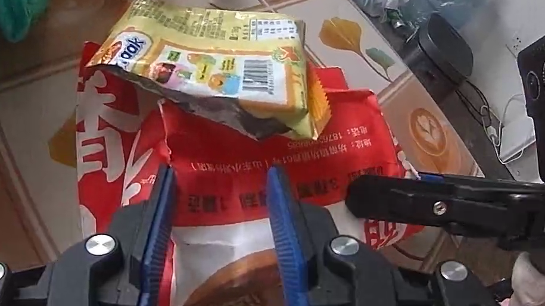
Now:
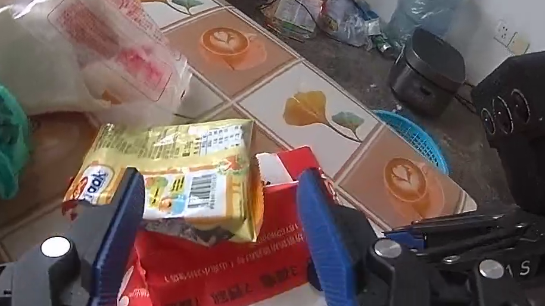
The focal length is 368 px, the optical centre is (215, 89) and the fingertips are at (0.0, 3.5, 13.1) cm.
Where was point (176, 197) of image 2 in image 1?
[228, 77]
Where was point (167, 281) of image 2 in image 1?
[194, 168]
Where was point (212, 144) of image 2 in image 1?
[263, 33]
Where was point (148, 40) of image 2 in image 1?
out of view
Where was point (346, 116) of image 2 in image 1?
[379, 54]
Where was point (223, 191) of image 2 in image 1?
[282, 79]
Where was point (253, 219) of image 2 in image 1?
[313, 116]
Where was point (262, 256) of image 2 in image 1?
[301, 161]
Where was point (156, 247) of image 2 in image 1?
[188, 127]
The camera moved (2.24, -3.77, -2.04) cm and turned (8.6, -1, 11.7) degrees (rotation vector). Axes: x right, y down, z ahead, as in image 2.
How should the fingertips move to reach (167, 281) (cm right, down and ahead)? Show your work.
Same point in image 1: (194, 168)
Lens distortion: too large to triangulate
Depth ≈ 14.5 cm
Right of the camera ≈ -2.1 cm
Down from the camera ≈ 8.4 cm
Offset = (right, down, depth) - fingertips = (-2.1, 8.4, 14.5) - (0.0, 3.5, 13.1) = (-2.1, 4.9, 1.4) cm
Would the fingertips close on that exact spot? no
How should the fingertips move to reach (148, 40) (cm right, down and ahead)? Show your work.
Same point in image 1: out of view, so can't triangulate
Depth ≈ 26.9 cm
Right of the camera ≈ -5.0 cm
Down from the camera ≈ -3.7 cm
Offset = (right, down, depth) - fingertips = (-5.0, -3.7, 26.9) - (0.0, 3.5, 13.1) = (-5.0, -7.2, 13.8) cm
Would the fingertips close on that exact spot? no
